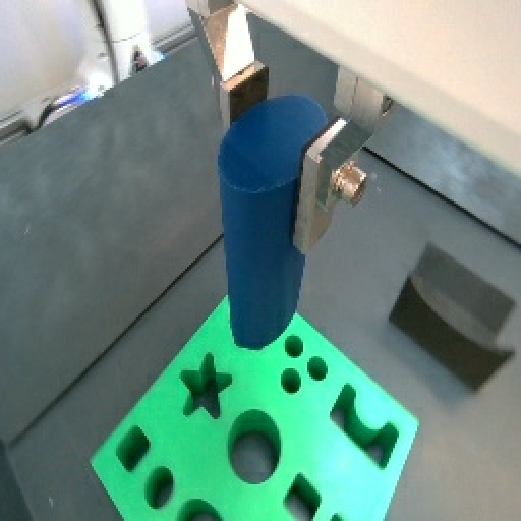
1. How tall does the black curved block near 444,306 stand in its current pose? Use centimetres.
6.3 centimetres
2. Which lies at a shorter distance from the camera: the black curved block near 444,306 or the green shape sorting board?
The green shape sorting board
